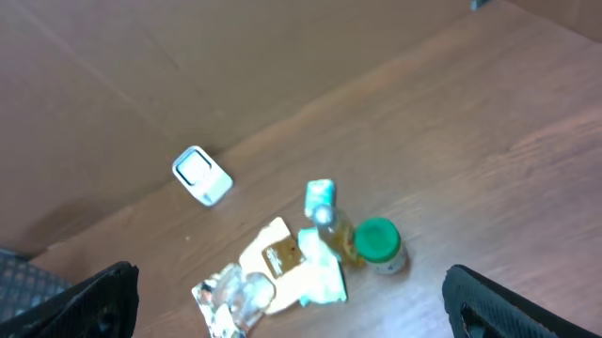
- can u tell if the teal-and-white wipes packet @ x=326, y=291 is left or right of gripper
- right
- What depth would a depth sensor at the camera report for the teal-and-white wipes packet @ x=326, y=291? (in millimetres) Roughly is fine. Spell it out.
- four hundred ninety-nine millimetres
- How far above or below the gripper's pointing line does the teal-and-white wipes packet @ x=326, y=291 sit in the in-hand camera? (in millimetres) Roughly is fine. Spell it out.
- down three hundred twenty-one millimetres
